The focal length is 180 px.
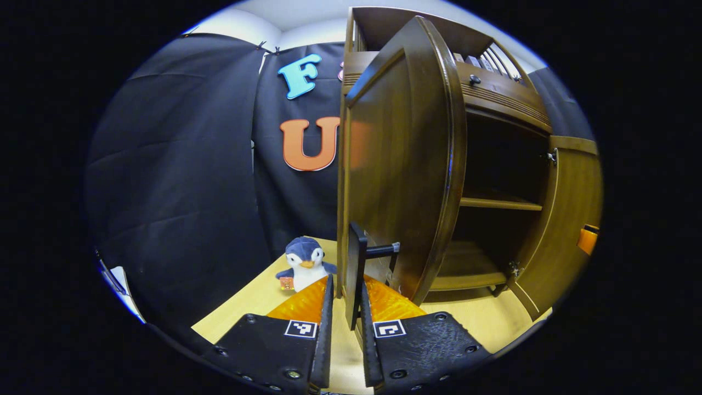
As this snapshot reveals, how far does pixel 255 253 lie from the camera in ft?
2.640

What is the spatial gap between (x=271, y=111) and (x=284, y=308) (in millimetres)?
913

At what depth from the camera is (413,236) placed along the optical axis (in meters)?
0.124

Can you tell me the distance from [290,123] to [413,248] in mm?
832

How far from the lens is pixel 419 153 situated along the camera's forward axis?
11.2 centimetres

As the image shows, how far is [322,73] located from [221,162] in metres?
0.687

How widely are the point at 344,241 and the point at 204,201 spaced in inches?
24.55

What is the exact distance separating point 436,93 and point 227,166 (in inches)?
31.62

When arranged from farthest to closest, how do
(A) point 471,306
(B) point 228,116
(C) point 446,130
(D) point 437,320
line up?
(B) point 228,116 → (A) point 471,306 → (C) point 446,130 → (D) point 437,320

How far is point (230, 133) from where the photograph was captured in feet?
1.933

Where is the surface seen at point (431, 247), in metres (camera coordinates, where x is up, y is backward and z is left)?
(-0.036, -0.102, -0.054)

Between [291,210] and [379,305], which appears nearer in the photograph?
[379,305]

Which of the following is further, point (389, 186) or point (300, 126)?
point (300, 126)

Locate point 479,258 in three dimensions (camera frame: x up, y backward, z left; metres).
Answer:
(-0.233, -0.462, -0.457)

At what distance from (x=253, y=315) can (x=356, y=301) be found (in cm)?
8.1

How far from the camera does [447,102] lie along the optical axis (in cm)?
7.6

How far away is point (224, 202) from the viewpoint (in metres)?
0.633

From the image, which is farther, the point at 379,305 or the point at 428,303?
the point at 428,303

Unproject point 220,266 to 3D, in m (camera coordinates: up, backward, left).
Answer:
(-0.367, -0.618, 0.622)

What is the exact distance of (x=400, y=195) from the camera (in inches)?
5.62

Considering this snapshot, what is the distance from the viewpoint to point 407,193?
0.431 feet

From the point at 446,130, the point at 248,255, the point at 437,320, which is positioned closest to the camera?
the point at 437,320

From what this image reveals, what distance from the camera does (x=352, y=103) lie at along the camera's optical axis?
0.838 feet
